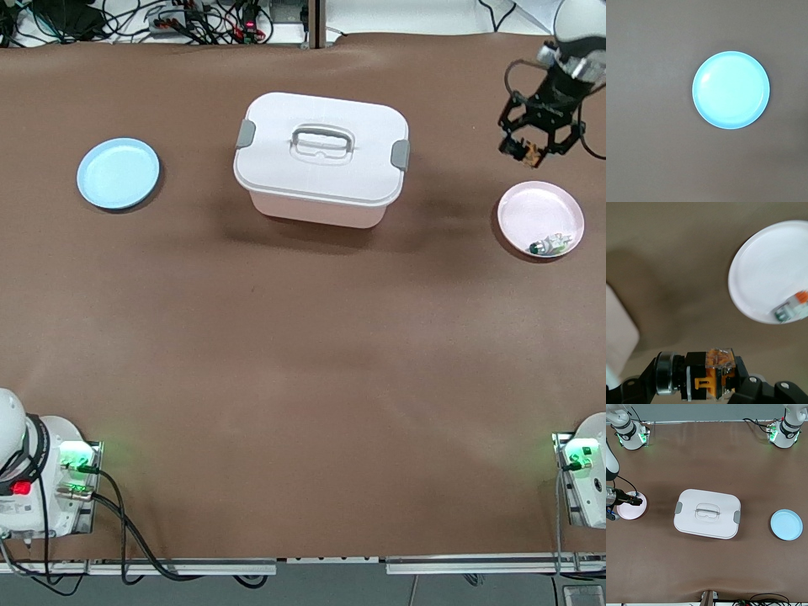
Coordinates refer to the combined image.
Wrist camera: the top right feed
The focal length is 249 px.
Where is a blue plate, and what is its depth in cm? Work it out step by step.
Pixel: (730, 90)
Edge pixels: (692, 90), (769, 90)
Span in pixels = 769 - 692 = 77 px
Actual span ≈ 18.5 cm
Distance from the camera = focal length × actual span / span in pixels = 249 × 18.5 / 77 = 59.8 cm
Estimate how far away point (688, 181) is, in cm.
66.5
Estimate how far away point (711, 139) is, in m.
0.639
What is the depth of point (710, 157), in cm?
64.8
